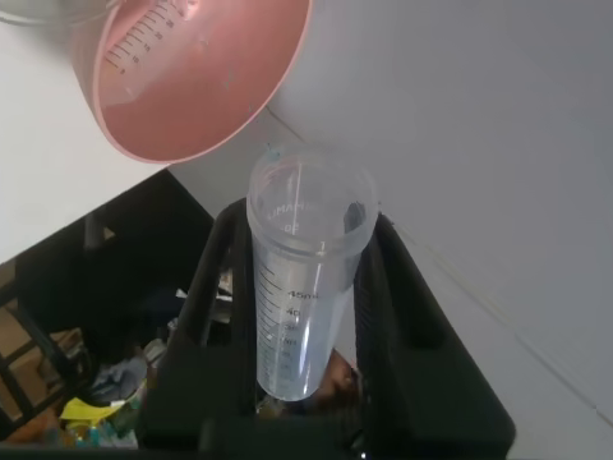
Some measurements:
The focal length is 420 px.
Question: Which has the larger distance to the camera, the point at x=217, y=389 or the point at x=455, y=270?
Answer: The point at x=455, y=270.

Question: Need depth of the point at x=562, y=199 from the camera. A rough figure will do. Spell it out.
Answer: Twenty-nine centimetres.

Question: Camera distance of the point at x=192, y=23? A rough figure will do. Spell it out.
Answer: Twenty-seven centimetres.

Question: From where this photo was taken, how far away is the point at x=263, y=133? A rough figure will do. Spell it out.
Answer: Fifty centimetres.

